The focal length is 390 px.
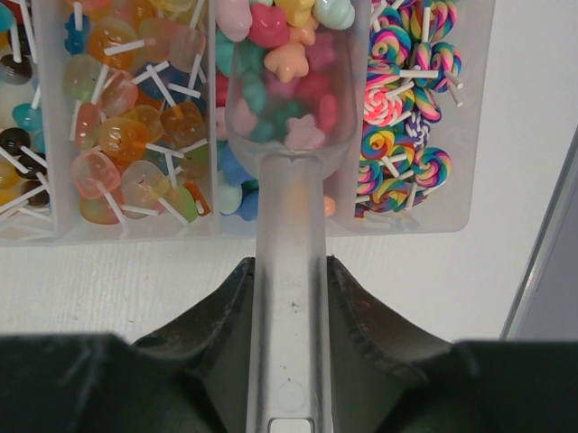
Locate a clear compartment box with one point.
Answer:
(137, 231)

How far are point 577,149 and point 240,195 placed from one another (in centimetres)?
29.2

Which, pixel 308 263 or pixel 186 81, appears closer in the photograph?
pixel 308 263

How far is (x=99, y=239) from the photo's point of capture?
0.20 metres

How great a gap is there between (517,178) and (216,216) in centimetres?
23.5

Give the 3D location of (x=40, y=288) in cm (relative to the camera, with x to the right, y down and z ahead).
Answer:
(-14.6, 4.2, 22.9)

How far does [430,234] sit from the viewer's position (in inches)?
11.40

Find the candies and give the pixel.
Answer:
[128, 135]

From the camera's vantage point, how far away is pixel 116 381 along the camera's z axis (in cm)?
3.7

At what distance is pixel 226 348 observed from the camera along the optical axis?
72mm

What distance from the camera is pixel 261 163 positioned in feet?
0.51

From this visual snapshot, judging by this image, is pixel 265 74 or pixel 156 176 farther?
pixel 156 176

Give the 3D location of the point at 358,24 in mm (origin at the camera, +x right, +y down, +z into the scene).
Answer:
(35, -95, 193)

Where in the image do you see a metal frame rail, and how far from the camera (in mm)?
(571,180), 334 mm

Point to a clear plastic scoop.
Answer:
(291, 207)

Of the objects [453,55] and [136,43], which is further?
[453,55]

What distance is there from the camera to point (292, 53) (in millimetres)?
154

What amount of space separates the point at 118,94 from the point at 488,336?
32.7cm

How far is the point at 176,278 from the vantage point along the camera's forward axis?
24.8 centimetres

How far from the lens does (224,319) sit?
0.09m

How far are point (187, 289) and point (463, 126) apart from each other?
0.642 ft
